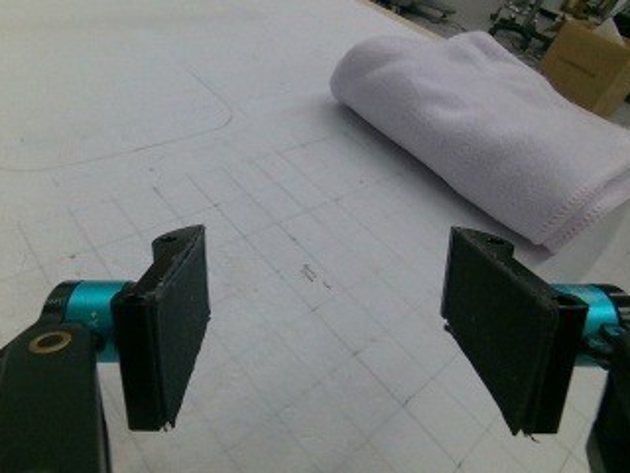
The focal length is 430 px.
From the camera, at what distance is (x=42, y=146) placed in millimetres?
198

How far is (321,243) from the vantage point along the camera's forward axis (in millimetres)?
201

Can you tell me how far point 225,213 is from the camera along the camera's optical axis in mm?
197

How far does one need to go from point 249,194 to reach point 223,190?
0.013 m

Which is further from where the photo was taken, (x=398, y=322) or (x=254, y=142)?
(x=254, y=142)

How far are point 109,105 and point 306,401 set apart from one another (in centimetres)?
20.1

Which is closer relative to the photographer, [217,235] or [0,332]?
[0,332]

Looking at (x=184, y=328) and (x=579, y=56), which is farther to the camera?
(x=579, y=56)

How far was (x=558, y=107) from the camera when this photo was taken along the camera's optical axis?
0.321 metres

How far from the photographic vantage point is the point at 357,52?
0.270 m

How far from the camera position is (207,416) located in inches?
5.06

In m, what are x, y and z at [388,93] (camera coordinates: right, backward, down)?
(0.044, -0.261, -0.086)

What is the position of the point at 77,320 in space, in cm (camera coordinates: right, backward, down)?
(-4.1, -7.1, 1.5)

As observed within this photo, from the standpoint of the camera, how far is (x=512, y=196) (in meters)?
0.228

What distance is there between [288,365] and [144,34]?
295mm

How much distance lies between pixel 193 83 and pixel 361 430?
241mm

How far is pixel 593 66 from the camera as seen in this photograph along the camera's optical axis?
2391mm
